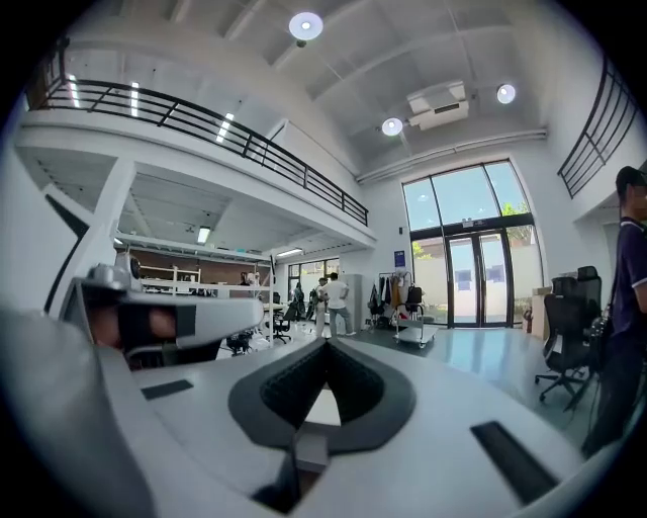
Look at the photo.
- the surface at x=319, y=123 camera depth: 3.48 m
- the surface at x=338, y=263 z-depth: 5.89 m
- the surface at x=269, y=208 distance from lens: 2.32 m
- the surface at x=296, y=226 distance from the surface at x=457, y=196: 4.66 m
- estimated 3D distance, the surface at x=269, y=208 to the surface at x=467, y=264: 4.89 m
- viewer distance to the surface at x=296, y=226: 3.66 m
- depth to the surface at x=467, y=264: 3.25 m
- the surface at x=457, y=196 depth (from camera): 3.47 m
